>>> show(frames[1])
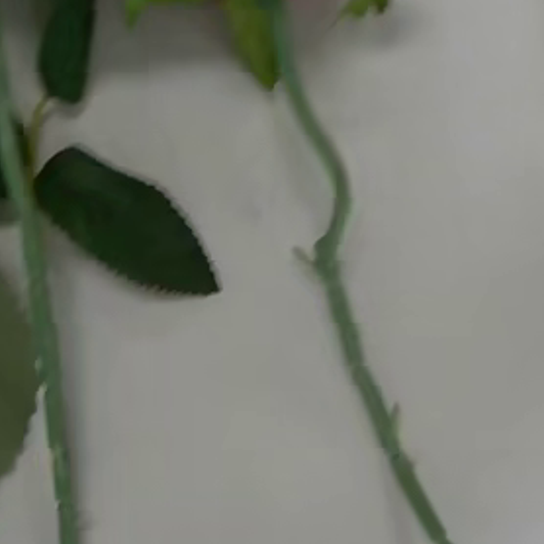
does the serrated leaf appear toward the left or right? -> left
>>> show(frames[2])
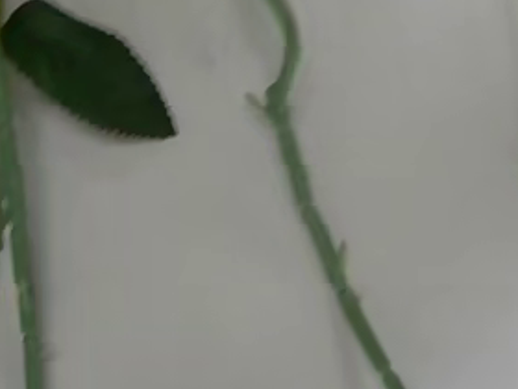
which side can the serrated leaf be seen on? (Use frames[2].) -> left
